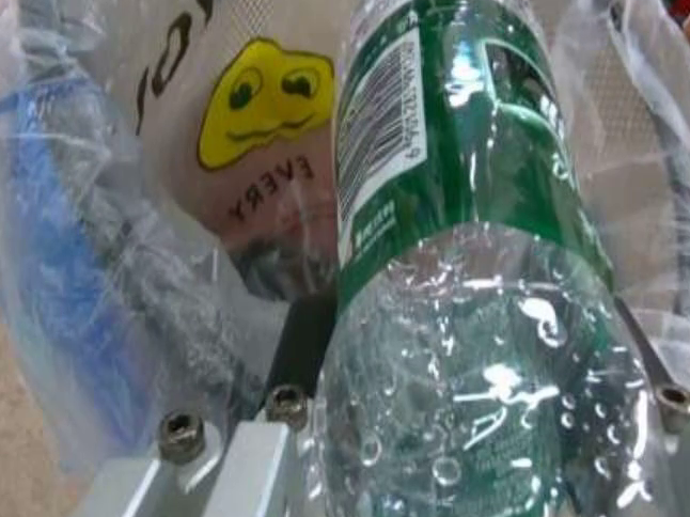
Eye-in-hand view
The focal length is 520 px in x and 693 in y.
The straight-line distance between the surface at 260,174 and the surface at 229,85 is 5.3 centimetres.
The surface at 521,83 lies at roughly 10.9 centimetres from the camera.
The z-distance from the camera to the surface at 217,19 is 26.0 centimetres.
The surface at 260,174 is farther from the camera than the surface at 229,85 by 4.4 centimetres.
